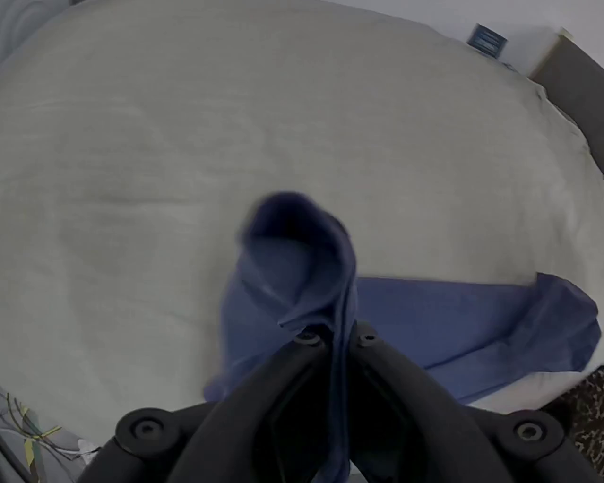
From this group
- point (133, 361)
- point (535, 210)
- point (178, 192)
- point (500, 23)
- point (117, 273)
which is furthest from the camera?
point (500, 23)

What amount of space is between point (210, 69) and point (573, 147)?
1039 millimetres

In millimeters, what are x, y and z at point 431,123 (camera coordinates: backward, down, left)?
(-411, -212, -232)

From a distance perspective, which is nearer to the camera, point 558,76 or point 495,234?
point 495,234

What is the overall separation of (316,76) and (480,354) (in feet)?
1.611

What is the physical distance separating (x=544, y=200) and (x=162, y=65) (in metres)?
0.787

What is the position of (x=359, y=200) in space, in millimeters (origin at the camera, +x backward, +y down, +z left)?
(-316, -49, -69)

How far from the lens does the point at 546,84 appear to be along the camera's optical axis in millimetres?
658

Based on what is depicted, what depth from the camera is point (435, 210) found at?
33.0cm

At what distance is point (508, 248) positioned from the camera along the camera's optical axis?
32.6cm

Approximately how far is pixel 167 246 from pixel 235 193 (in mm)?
95

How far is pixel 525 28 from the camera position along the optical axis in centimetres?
61.4

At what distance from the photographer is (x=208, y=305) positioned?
0.243m

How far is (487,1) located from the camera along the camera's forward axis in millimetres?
581

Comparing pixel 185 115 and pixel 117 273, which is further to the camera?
pixel 185 115

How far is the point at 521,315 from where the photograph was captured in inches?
10.44

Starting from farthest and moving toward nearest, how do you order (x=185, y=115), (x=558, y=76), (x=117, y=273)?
(x=558, y=76) > (x=185, y=115) > (x=117, y=273)

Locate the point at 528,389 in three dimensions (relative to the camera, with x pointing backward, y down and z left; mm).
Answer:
(-244, 223, -297)

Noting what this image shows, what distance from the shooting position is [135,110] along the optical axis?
0.321 metres

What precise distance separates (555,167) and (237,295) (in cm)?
74.8

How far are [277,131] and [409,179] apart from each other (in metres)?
0.194

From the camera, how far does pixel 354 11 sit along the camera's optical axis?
660mm
